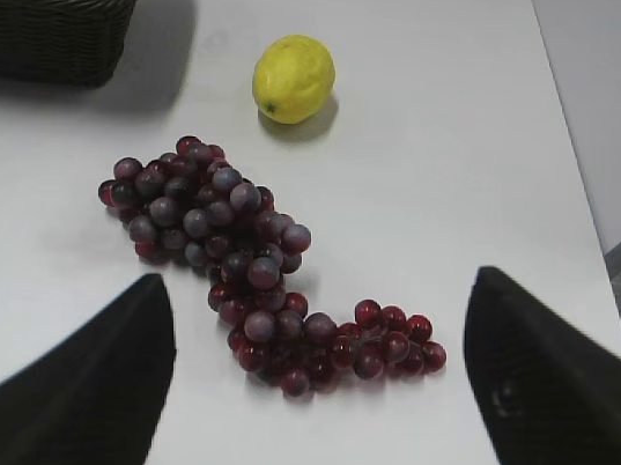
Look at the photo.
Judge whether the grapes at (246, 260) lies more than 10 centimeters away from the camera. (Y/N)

Y

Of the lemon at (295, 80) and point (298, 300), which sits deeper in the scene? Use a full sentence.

In this photo, of the lemon at (295, 80) and point (298, 300), the more distant one is the lemon at (295, 80).

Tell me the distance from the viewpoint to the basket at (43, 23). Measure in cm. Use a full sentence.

From where the picture was taken, the basket at (43, 23) is about 36.0 centimeters away.

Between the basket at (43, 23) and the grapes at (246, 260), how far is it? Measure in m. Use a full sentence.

The Euclidean distance from the grapes at (246, 260) to the basket at (43, 23) measures 0.205 meters.

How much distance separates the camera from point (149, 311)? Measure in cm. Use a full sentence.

Point (149, 311) appears at a camera distance of 10.5 centimeters.

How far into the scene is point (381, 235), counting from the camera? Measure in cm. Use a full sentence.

Point (381, 235) lies at roughly 38.2 centimeters from the camera.

